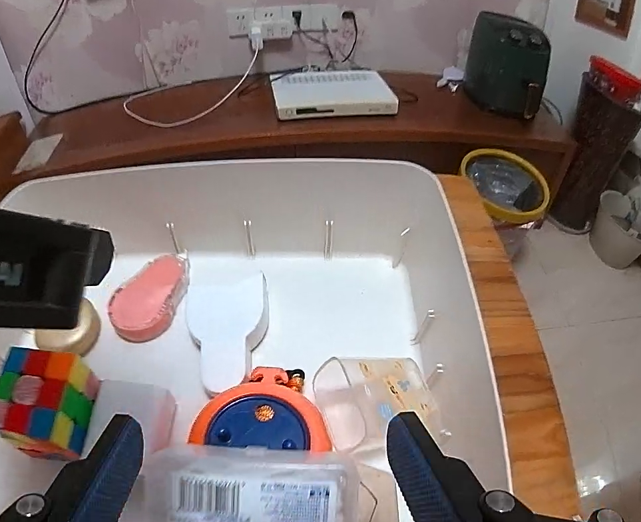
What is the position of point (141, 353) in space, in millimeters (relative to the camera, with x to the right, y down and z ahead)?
(-122, 61, 256)

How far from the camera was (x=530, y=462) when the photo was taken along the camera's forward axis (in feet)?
0.71

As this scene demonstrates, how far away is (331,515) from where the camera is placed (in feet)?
0.45

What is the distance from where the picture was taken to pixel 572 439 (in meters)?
0.83

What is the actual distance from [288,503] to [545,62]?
1.27m

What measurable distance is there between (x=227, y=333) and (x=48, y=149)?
1.13m

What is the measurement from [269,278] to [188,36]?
112.7 centimetres

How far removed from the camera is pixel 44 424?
164mm

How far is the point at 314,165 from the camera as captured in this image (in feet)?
0.85

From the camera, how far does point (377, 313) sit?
0.28 m

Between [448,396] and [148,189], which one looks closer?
[448,396]

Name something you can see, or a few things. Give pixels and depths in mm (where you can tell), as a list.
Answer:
- clear plastic box (373, 393)
- barcode label (253, 513): 135 mm
- white cat-shaped card (227, 333): 248 mm
- pink pear-shaped case (146, 299): 267 mm

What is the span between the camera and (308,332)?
10.76 inches

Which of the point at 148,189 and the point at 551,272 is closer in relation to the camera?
the point at 148,189

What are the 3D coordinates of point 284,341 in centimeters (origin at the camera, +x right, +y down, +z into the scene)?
(-2.3, 5.3, 26.7)

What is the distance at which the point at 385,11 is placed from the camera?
111.2 centimetres

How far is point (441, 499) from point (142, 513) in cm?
18.7

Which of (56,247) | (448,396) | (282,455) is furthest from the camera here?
(448,396)
